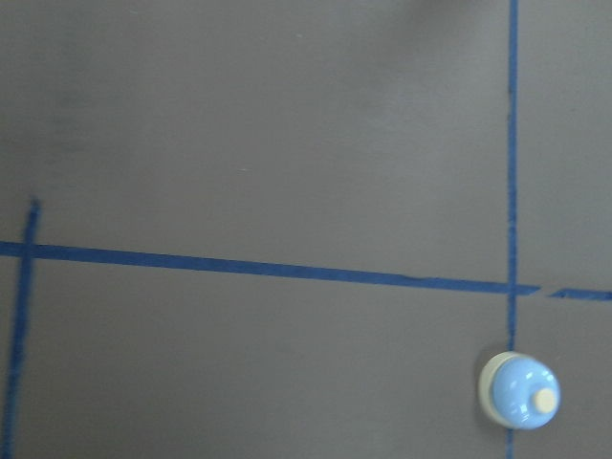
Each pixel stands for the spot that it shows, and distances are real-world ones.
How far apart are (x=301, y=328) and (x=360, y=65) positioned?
0.233 metres

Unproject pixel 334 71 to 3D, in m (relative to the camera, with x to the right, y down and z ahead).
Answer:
(0.024, -0.139, 0.385)

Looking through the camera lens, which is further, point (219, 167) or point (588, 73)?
point (588, 73)

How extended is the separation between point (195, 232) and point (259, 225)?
50 millimetres

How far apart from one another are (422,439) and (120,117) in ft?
1.179

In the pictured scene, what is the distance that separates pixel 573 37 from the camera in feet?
1.501

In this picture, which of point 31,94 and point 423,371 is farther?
point 423,371

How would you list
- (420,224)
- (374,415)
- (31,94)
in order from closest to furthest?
(31,94) → (374,415) → (420,224)

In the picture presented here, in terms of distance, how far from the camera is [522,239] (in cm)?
42.2

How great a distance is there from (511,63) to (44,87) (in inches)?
16.19

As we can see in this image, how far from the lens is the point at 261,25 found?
0.371 meters

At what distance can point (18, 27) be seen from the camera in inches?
12.71

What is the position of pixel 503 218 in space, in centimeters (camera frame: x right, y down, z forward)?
(18.5, -1.3, 41.8)

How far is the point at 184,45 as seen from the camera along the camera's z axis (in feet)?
1.159

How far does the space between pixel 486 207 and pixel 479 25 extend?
0.580ft

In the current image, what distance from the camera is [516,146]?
42.8 centimetres

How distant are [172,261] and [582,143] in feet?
1.355

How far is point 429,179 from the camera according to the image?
401 millimetres

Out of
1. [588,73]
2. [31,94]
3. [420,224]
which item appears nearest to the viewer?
[31,94]

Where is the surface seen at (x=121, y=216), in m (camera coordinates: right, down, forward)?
(-0.137, -0.012, 0.332)

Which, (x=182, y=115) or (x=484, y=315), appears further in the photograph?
(x=484, y=315)

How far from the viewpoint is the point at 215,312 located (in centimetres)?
34.4

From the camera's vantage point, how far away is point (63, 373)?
1.028 feet
